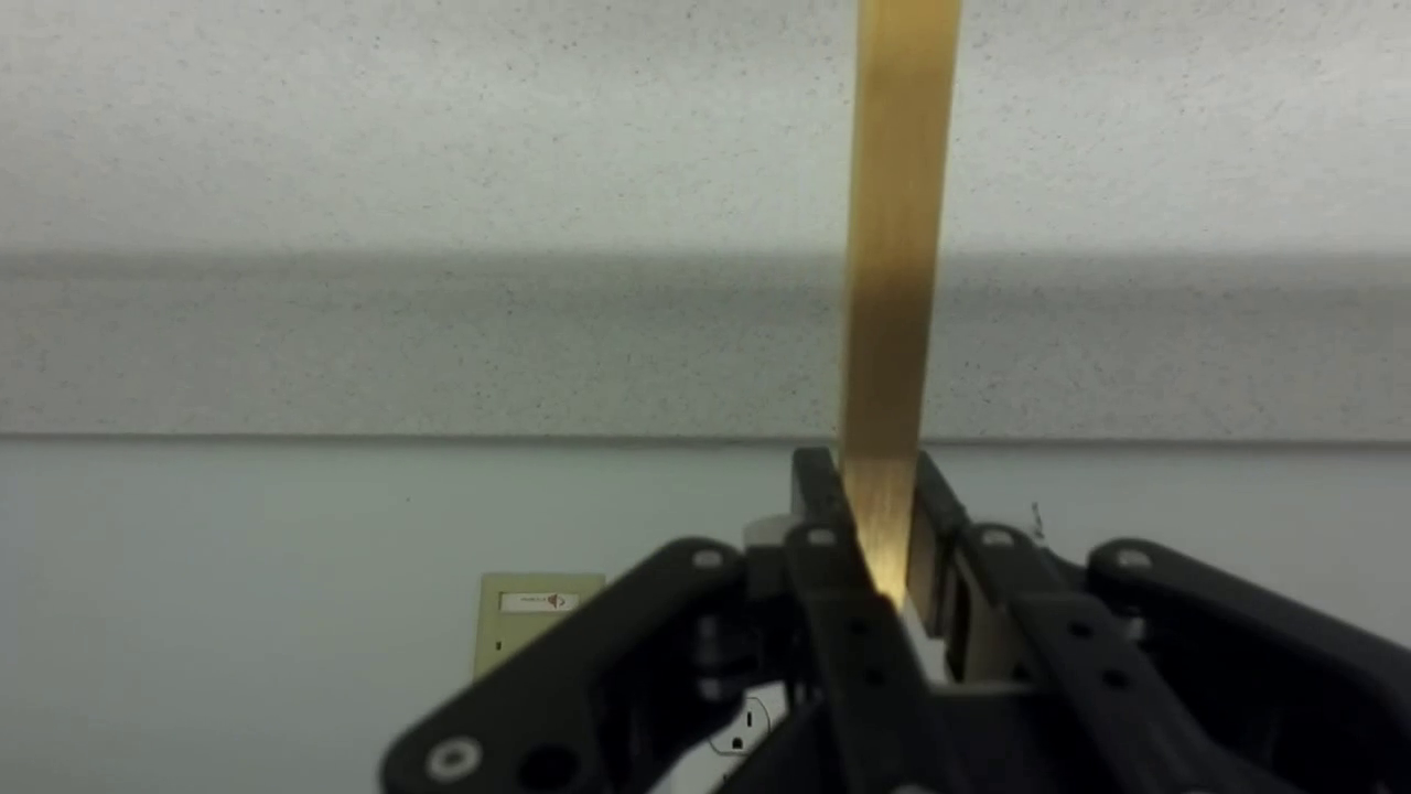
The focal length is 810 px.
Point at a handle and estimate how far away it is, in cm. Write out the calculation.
Pixel: (898, 199)
Edge pixels: (846, 300), (932, 305)
Span in pixels = sqrt((932 - 846)^2 + (305 - 300)^2) = 86 px
Actual span ≈ 1.4 cm
Depth = focal length * actual span / span in pixels = 810 * 1.4 / 86 = 13.2 cm
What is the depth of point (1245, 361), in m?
0.485
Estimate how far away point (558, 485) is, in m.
0.492
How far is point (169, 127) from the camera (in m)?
0.366
